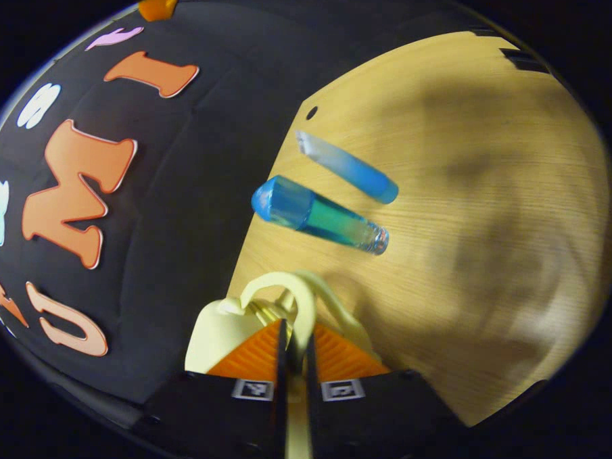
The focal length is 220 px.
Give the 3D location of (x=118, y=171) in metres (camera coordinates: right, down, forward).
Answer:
(-0.476, -0.170, 0.379)

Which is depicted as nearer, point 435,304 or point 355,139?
point 435,304

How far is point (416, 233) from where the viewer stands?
0.203 m

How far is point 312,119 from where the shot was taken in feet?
1.788

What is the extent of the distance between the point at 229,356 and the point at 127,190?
1.823ft

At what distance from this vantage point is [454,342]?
0.128 meters

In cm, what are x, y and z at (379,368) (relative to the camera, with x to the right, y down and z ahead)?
(3.7, 7.7, 8.2)

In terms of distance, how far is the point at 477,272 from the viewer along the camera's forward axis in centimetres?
13.7

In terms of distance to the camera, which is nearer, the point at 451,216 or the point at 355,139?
the point at 451,216

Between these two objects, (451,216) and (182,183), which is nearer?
(451,216)

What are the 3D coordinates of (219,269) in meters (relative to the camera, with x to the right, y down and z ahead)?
(-0.258, 0.137, 0.602)

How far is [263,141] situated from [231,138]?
0.352ft

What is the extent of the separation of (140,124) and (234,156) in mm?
314

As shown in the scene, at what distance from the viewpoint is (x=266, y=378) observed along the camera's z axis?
0.242ft

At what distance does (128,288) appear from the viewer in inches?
16.78

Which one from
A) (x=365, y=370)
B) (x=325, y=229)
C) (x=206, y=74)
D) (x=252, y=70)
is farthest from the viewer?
(x=252, y=70)

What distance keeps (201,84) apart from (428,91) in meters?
0.610

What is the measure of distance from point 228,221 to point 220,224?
0.080 feet

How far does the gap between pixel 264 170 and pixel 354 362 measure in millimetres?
648

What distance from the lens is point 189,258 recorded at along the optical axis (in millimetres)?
539

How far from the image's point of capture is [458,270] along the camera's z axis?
15.3 cm

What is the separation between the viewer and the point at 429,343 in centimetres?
14.6

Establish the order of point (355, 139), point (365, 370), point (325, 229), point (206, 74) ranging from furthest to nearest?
point (206, 74)
point (355, 139)
point (325, 229)
point (365, 370)
